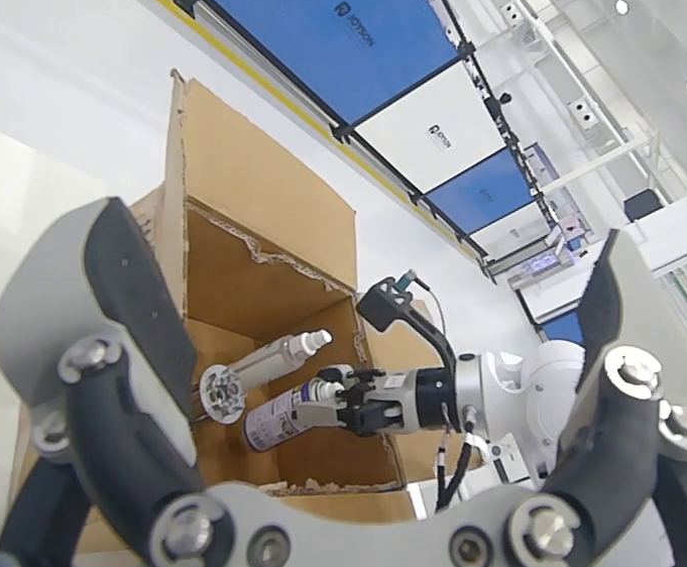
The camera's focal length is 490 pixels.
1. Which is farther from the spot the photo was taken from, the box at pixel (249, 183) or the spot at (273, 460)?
the spot at (273, 460)
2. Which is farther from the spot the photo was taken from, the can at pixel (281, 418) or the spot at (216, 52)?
the spot at (216, 52)
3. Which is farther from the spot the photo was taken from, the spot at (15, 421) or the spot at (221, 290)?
the spot at (221, 290)
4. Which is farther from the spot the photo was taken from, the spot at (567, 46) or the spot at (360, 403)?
the spot at (567, 46)
